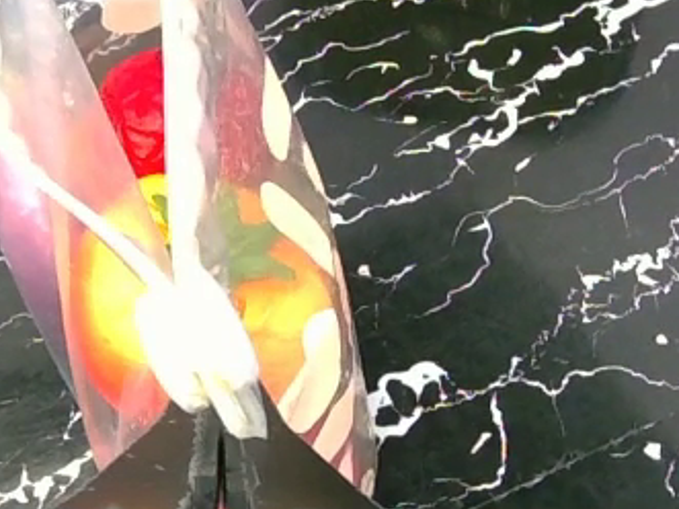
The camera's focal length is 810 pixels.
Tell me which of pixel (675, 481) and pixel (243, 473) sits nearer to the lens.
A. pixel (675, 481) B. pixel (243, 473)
B
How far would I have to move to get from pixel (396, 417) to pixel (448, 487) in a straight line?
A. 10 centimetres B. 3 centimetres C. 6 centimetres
B
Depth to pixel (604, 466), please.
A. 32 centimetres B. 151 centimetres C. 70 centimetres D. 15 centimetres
A
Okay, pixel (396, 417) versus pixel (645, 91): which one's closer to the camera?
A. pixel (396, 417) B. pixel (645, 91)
A
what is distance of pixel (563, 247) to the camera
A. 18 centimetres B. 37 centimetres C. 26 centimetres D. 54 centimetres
B
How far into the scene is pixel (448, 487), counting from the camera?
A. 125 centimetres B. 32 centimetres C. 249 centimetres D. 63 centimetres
B
